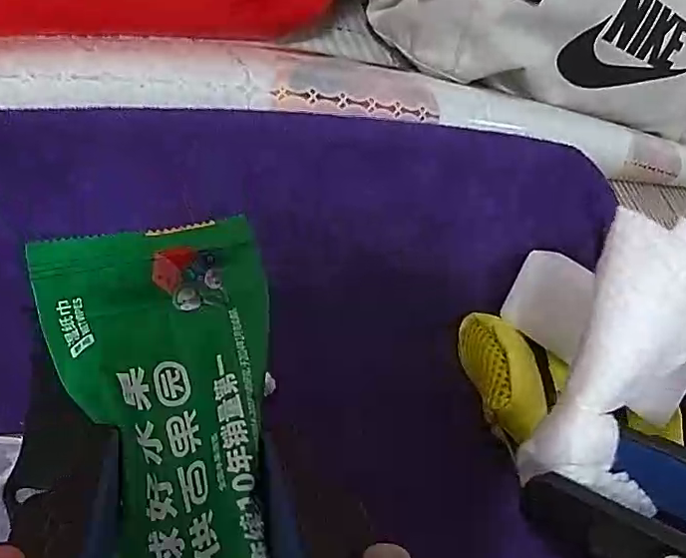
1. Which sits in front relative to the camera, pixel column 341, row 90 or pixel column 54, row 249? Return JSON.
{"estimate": "pixel column 54, row 249"}
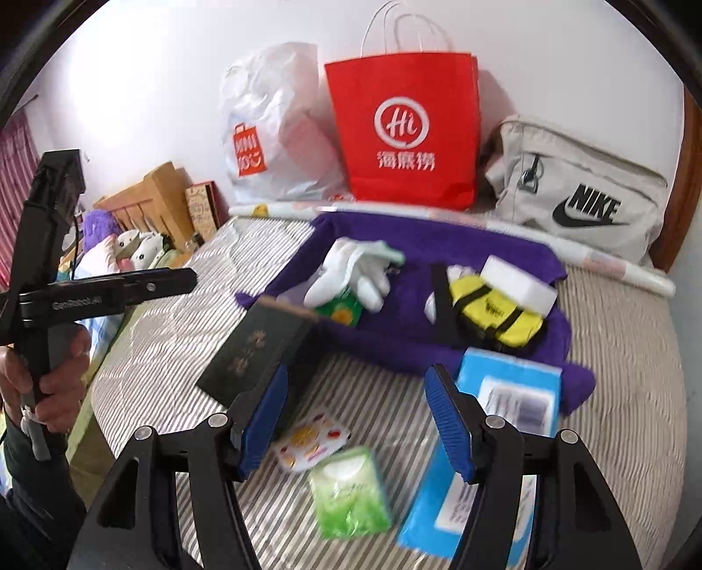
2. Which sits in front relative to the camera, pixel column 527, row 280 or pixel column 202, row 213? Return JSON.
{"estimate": "pixel column 527, row 280"}
